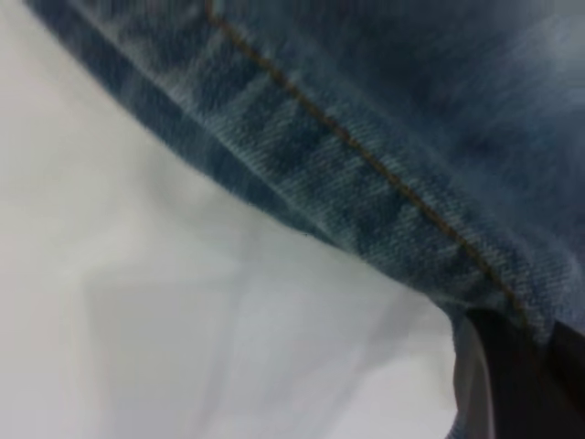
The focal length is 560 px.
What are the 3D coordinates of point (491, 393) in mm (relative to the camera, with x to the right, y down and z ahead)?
(31, 27, 92)

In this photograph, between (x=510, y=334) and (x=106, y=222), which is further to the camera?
(x=106, y=222)

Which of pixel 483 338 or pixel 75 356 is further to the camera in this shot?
pixel 75 356

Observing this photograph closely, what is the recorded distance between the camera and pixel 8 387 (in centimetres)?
19.2

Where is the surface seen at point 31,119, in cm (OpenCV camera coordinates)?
(-7.9, -3.2, 16.8)

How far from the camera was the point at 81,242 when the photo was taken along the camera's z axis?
0.18 meters

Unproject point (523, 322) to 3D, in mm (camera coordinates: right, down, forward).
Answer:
(46, 20, 116)

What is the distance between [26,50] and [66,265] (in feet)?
0.22

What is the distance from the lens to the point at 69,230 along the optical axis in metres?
0.18

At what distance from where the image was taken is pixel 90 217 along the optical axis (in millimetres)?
180

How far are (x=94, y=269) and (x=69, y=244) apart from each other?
1.1 centimetres

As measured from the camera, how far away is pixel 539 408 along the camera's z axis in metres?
0.09

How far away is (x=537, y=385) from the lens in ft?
0.31

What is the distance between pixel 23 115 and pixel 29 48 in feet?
0.06

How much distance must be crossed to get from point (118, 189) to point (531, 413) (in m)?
0.14

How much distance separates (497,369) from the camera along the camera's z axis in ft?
0.33

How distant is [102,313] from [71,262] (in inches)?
0.79

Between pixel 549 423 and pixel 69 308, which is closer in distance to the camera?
pixel 549 423

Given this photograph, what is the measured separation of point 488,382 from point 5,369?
0.534 ft

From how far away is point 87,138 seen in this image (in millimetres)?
172

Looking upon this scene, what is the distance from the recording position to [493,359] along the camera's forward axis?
0.10 meters
